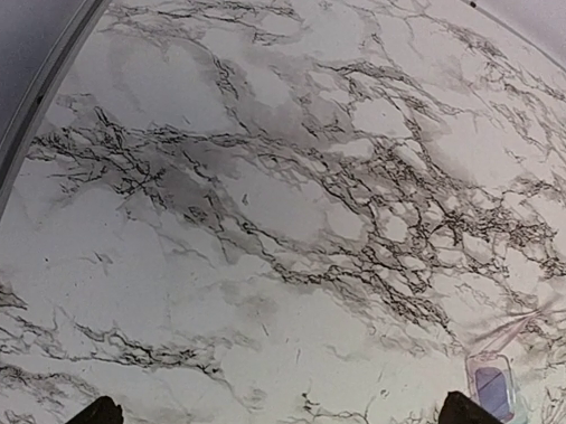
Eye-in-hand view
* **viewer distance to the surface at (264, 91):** 30 cm
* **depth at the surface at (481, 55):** 39 cm
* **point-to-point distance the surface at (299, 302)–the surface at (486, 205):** 21 cm
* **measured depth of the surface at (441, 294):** 29 cm
